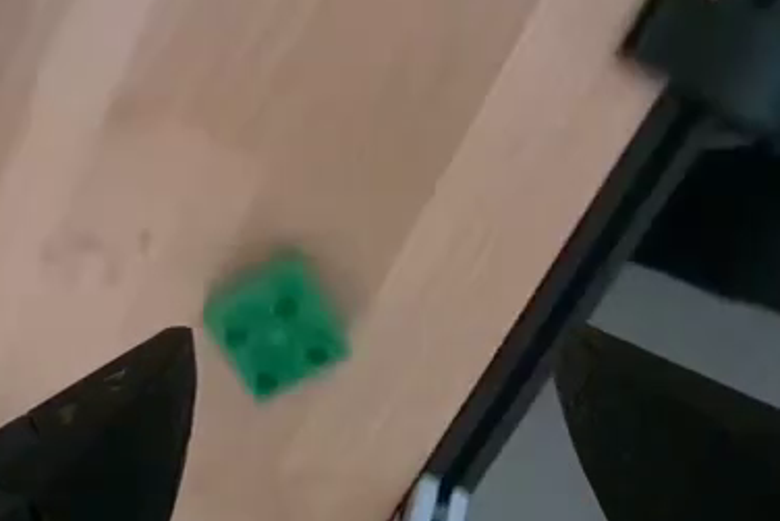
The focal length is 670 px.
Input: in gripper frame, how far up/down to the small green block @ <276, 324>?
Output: 3.2 cm down
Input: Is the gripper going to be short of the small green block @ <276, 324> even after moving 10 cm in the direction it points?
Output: No
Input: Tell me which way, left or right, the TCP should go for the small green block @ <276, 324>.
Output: Left
